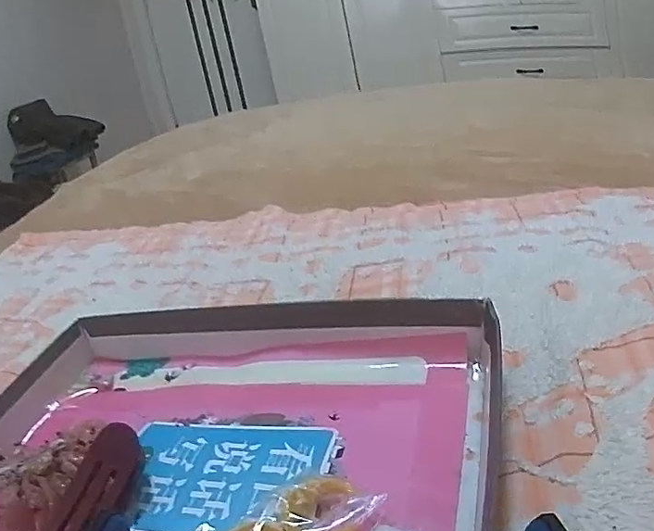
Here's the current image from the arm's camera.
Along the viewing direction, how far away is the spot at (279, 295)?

0.454 m

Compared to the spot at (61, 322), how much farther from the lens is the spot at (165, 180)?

0.481 m

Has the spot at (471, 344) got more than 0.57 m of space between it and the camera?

no

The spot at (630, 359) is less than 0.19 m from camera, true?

no

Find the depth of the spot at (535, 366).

0.307 m

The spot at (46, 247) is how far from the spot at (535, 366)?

0.680 m

